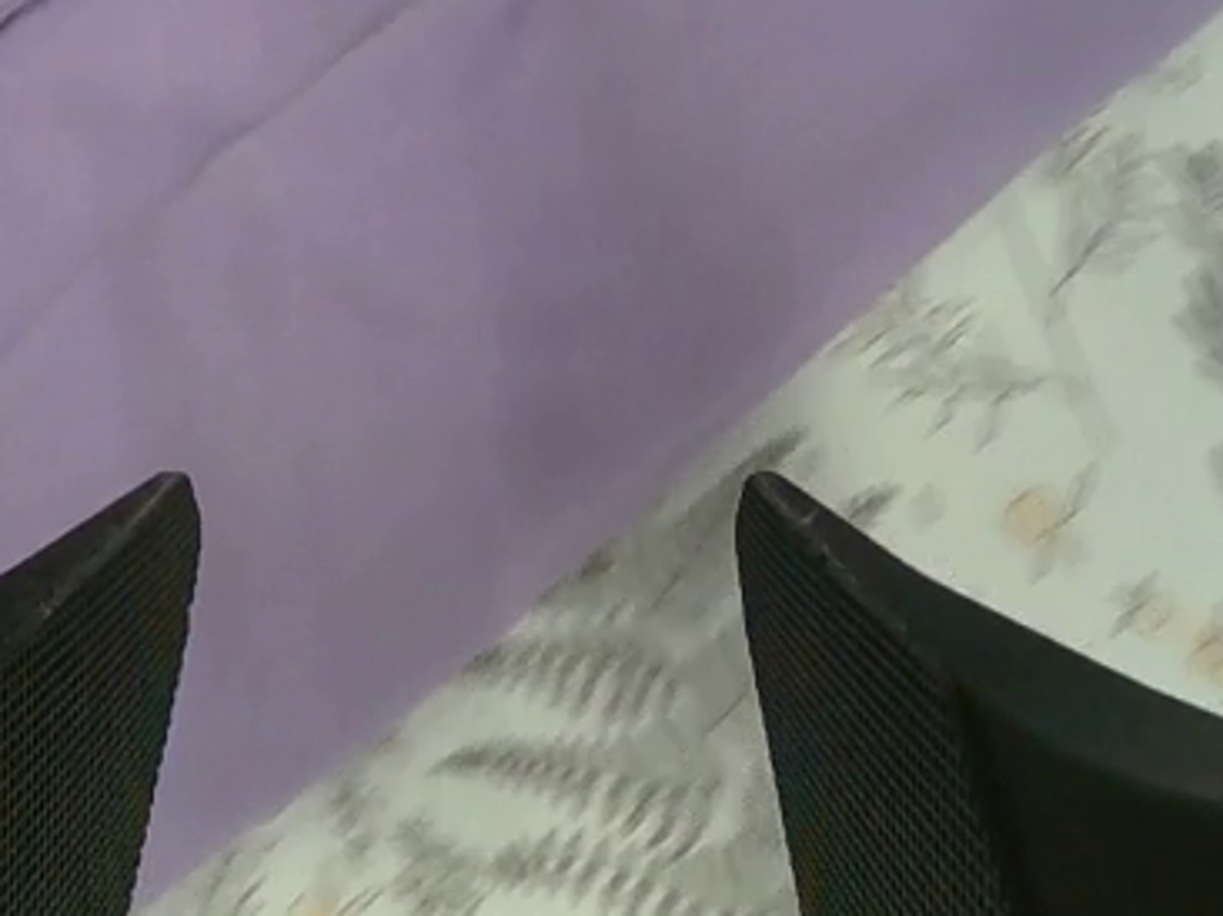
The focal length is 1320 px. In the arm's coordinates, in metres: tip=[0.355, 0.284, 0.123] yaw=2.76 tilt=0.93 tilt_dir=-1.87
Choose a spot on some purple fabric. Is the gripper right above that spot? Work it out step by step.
Purple fabric: at (412, 182)
Spot straight below the gripper: (529, 463)
Offset right in the picture ≈ -0.023 m
Offset up in the picture ≈ 0.055 m
Picture right, in the arm's axes = (cos(yaw), sin(yaw)) = (cos(2.76), sin(2.76)) = (-0.928, 0.372)
Picture up, in the arm's axes = (-sin(yaw), cos(yaw)) = (-0.372, -0.928)
Move = offset right × picture right + offset up × picture up = -0.023 × (-0.928, 0.372) + 0.055 × (-0.372, -0.928) = (0.001, -0.060) m
New position = tip + move = (0.355, 0.284) + (0.001, -0.060) = (0.356, 0.224) m
Distance to move = √(0.001² + (-0.060)²) = 0.060 m
Lined up (within 0.02 m)? 0.060 ≥ 0.02, so no
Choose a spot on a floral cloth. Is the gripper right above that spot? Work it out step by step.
Floral cloth: at (1204, 402)
Spot straight below the gripper: (529, 463)
Offset right in the picture ≈ 0.125 m
Offset up in the picture ≈ 0.013 m
Picture right, in the arm's axes = (cos(yaw), sin(yaw)) = (cos(2.76), sin(2.76)) = (-0.928, 0.372)
Picture up, in the arm's axes = (-sin(yaw), cos(yaw)) = (-0.372, -0.928)
Move = offset right × picture right + offset up × picture up = 0.125 × (-0.928, 0.372) + 0.013 × (-0.372, -0.928) = (-0.121, 0.034) m
New position = tip + move = (0.355, 0.284) + (-0.121, 0.034) = (0.234, 0.318) m
Distance to move = √((-0.121)² + 0.034²) = 0.126 m
Lined up (within 0.02 m)? 0.126 ≥ 0.02, so no
